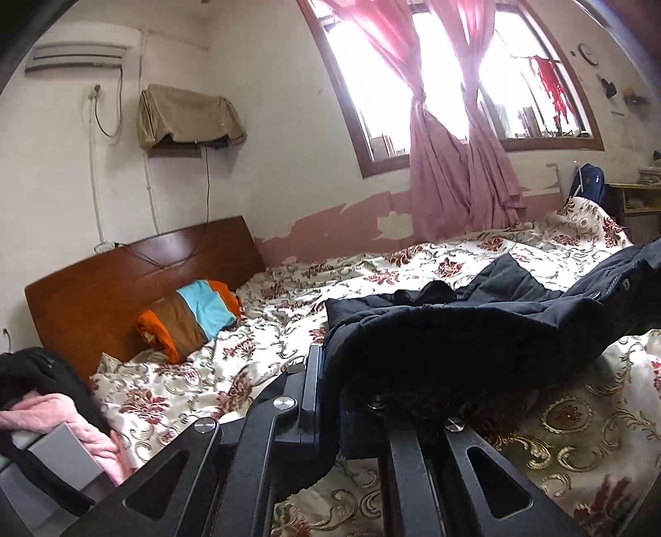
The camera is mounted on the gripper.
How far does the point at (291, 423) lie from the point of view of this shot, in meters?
The z-distance from the camera to the point at (291, 423) is 0.068 m.
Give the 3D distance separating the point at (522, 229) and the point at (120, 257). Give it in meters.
The distance of the point at (522, 229) from the point at (120, 257) is about 1.938 m.
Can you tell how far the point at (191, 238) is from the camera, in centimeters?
Looking through the camera, the point at (191, 238) is about 125.4 cm away.
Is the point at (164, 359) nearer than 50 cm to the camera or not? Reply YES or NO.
NO
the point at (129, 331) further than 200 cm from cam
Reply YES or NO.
NO
